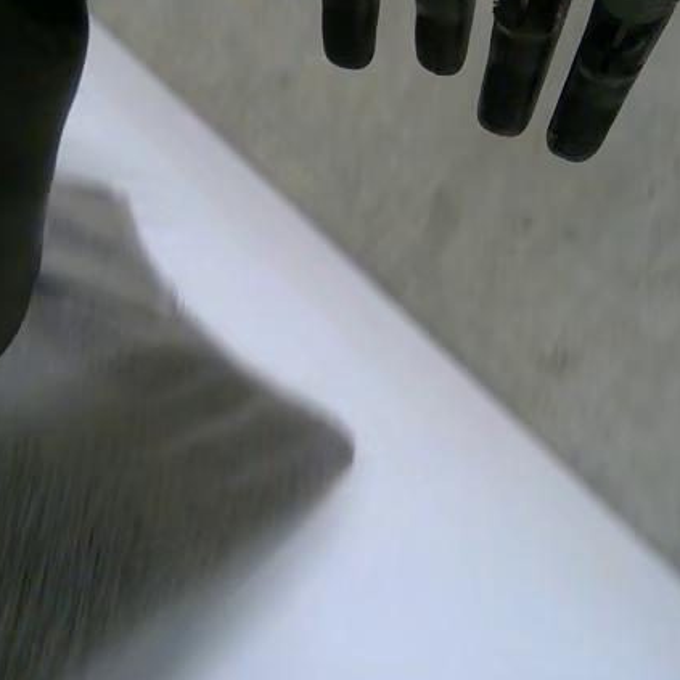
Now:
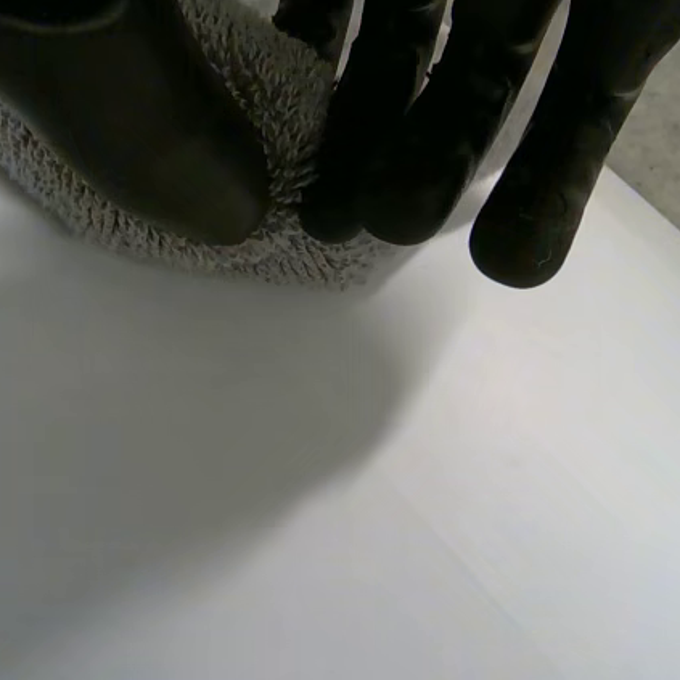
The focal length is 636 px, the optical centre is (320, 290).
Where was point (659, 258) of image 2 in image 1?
[519, 509]
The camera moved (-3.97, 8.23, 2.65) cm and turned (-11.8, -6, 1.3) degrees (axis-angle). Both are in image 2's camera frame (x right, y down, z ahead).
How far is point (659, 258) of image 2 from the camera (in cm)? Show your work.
Match in image 1: (519, 509)
Lens distortion: small
Without the rotation = (519, 509) rotated by (11.8, 6, -1.3) degrees = (587, 371)
Shift in y = 371 - 258 = 113 px
Pixels from centre = 371 - 290 = 81 px
Depth = (focal length * move down - pixels from centre * move ahead) / shift = (636 * 8.23 - 81 * 2.65) / 113 = (5234.28 - 214.65) / 113 = 5019.63 / 113 = 44.4 cm
